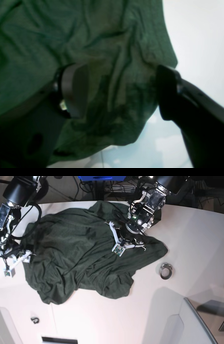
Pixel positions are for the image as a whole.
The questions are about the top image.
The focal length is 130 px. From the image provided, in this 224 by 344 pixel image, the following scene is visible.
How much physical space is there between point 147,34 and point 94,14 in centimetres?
7.3

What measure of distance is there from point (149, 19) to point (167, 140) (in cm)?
19.2

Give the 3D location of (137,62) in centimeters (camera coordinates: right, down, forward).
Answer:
(3.2, -2.7, 16.2)

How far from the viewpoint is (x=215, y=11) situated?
0.561ft

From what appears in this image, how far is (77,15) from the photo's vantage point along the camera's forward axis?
6.63 inches

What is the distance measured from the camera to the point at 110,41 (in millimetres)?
165

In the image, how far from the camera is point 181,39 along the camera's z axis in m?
0.183

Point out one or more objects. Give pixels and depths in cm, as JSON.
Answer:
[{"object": "shirt", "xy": [111, 46], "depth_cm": 16.5}]

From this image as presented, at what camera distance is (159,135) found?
0.213 m

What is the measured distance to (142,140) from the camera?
0.218 meters

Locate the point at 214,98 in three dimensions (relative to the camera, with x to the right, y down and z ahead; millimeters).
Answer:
(165, 23, 193)

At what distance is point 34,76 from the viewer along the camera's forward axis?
0.563ft

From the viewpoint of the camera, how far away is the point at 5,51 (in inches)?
6.87

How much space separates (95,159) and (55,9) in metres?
0.246

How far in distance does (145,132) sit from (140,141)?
0.068 ft
